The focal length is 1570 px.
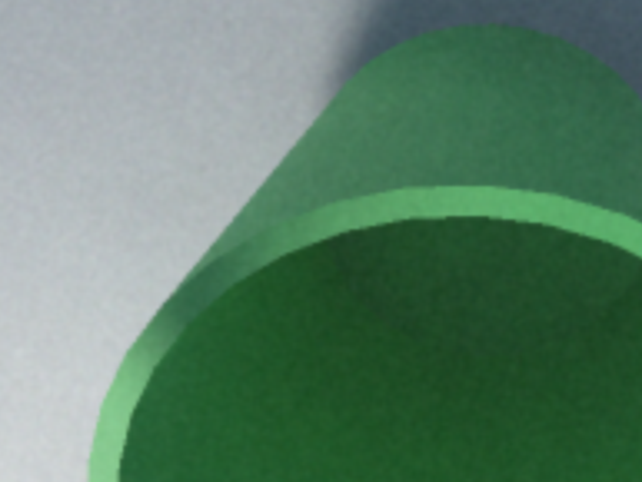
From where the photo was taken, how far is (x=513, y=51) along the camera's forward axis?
7.77 inches

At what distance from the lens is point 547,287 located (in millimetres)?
226

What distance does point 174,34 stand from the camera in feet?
0.723

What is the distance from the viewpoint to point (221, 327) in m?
0.185

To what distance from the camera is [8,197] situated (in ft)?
0.771
